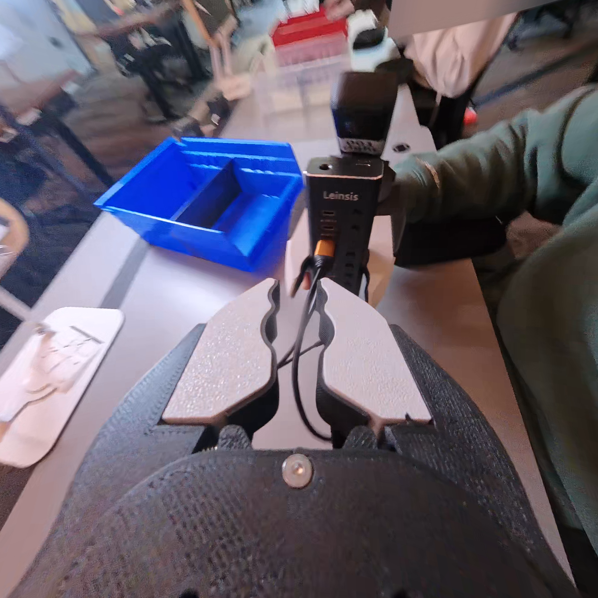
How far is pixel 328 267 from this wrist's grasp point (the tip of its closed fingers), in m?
0.083

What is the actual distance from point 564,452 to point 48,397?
0.604 m

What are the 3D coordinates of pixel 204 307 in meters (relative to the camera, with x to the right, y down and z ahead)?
(-0.151, 0.014, 0.402)

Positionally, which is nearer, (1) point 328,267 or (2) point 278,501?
(2) point 278,501

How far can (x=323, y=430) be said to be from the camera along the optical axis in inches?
11.00

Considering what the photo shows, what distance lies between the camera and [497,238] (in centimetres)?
35.3

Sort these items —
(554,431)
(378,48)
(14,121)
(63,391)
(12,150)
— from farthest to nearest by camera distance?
(12,150), (378,48), (14,121), (63,391), (554,431)

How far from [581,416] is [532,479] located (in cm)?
7.1

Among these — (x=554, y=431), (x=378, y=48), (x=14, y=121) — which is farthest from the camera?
(x=378, y=48)

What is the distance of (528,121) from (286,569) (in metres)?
0.487

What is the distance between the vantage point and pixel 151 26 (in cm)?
243.8

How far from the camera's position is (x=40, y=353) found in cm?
39.4

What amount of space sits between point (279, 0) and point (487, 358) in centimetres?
689.6

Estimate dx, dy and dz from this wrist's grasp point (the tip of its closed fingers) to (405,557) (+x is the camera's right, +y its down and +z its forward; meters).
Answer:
(0.017, 0.050, -0.104)

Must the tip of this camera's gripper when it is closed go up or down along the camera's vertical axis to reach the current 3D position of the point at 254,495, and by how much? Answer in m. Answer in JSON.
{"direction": "down", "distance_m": 0.045}

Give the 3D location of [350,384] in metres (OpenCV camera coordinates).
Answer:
(0.015, 0.025, 0.072)

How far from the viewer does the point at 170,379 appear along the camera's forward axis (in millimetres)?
73

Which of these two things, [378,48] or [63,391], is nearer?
[63,391]

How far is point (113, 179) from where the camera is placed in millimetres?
2320

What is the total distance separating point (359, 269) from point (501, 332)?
0.198 metres

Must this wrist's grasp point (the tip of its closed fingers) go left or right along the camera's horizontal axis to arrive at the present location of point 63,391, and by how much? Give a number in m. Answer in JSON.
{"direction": "left", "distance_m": 0.338}

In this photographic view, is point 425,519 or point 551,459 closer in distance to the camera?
point 425,519

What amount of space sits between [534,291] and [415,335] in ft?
0.413

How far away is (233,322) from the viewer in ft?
0.309

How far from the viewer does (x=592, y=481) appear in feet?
0.649

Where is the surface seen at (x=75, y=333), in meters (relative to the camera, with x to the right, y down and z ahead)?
(-0.368, 0.057, 0.414)

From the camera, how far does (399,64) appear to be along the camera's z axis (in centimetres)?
75.8
